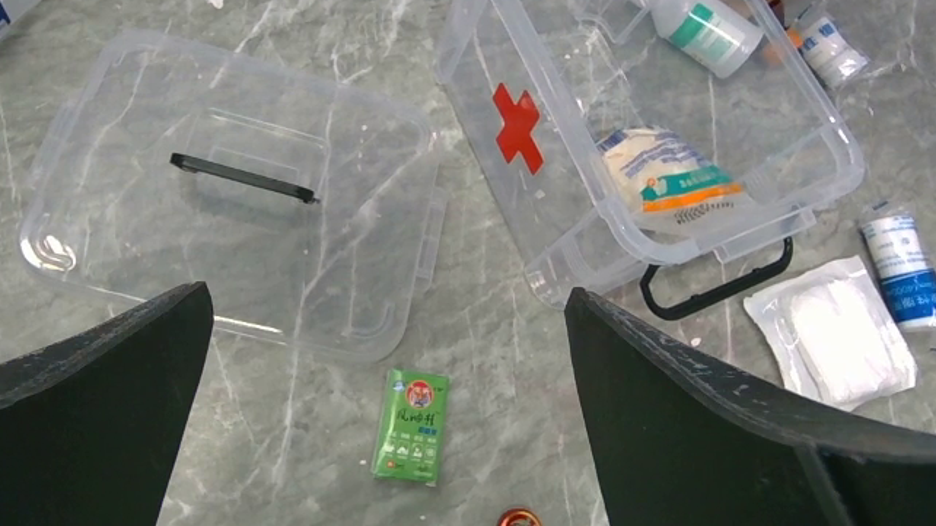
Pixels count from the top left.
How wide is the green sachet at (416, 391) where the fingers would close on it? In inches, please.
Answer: approx. 1.4 in
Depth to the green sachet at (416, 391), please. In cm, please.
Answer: approx. 35.0 cm
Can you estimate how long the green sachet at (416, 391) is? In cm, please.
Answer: approx. 5.6 cm
